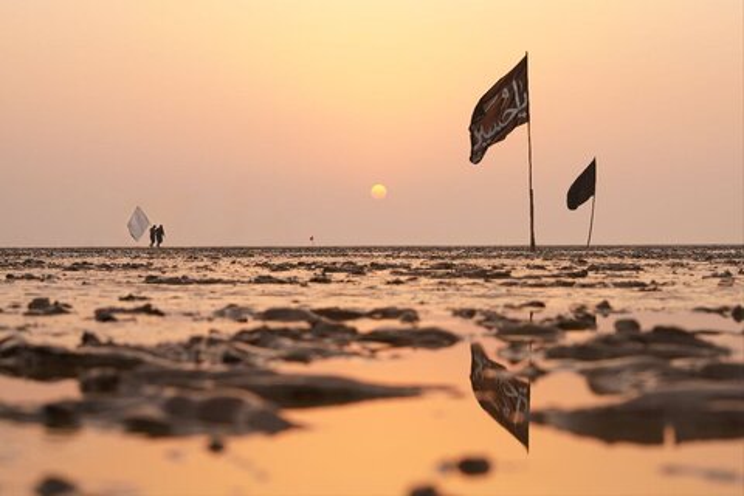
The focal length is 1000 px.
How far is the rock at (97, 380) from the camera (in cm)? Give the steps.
Endpoints: (79, 382), (121, 380)
Real size ≈ 32.1 cm
Apparent size = sqrt((121 - 79)^2 + (382 - 380)^2) = 42 px
Depth = focal length * real size / apparent size = 1000 * 32.1 / 42 = 764.3 cm
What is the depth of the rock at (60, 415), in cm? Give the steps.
Endpoints: (42, 415), (78, 415)
Real size ≈ 23.6 cm
Apparent size = 78 - 42 = 36 px
Depth = focal length * real size / apparent size = 1000 * 23.6 / 36 = 655.6 cm
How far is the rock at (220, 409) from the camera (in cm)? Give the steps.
Endpoints: (197, 409), (242, 410)
Real size ≈ 28.2 cm
Apparent size = sqrt((242 - 197)^2 + (410 - 409)^2) = 45 px
Depth = focal length * real size / apparent size = 1000 * 28.2 / 45 = 626.7 cm
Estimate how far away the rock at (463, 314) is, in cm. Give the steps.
Endpoints: (452, 312), (477, 312)
Real size ≈ 40.9 cm
Apparent size = 477 - 452 = 25 px
Depth = focal length * real size / apparent size = 1000 * 40.9 / 25 = 1636.0 cm
